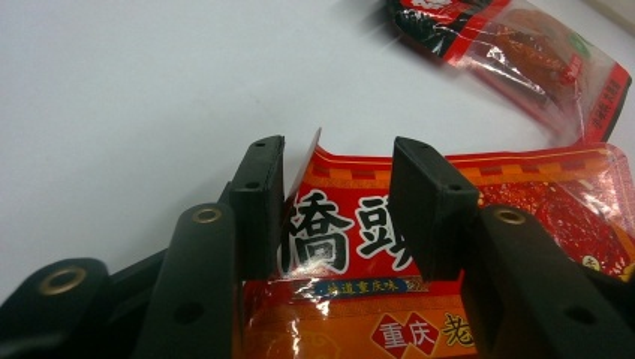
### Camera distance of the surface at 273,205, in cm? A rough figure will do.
8 cm.

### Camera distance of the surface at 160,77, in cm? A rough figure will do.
14 cm.

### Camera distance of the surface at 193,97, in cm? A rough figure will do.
14 cm.

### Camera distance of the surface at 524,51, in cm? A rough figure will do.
17 cm.

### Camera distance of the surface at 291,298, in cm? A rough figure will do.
10 cm.

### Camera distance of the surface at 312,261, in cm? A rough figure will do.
11 cm.

